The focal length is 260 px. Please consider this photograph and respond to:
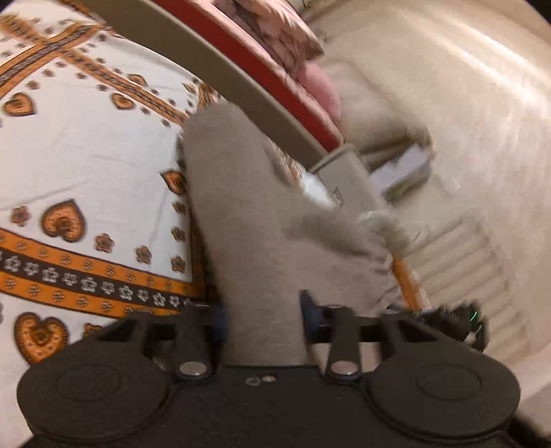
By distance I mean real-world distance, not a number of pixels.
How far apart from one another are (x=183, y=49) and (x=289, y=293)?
2.634ft

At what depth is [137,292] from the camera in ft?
0.369

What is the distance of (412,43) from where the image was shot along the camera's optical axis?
4.603 ft

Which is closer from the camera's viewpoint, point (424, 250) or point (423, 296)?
point (423, 296)

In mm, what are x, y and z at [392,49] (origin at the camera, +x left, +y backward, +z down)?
(-1015, -1530, -1534)

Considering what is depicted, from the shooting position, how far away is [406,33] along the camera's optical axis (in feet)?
4.811

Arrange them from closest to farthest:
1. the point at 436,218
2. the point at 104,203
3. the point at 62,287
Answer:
the point at 62,287
the point at 104,203
the point at 436,218

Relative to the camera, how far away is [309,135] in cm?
99.9

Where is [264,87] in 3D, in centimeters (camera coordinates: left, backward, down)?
(2.0, -81.7, -53.1)

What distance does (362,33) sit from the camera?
182.1 centimetres

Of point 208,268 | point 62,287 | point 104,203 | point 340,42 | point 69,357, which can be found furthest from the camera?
point 340,42

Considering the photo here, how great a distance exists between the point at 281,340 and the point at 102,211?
11.0 cm

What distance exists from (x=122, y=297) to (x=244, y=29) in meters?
0.981

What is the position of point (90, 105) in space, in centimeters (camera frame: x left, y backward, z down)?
(12.9, -13.4, -9.3)

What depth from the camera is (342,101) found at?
1.176 metres

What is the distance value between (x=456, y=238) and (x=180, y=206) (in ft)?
4.032

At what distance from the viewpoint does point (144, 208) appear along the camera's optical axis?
142 millimetres

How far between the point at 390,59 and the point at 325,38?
1076 mm

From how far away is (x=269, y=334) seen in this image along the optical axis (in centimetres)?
10.0

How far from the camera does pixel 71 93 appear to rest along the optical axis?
4.77 inches

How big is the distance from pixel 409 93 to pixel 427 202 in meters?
0.818

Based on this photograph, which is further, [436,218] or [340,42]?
[340,42]
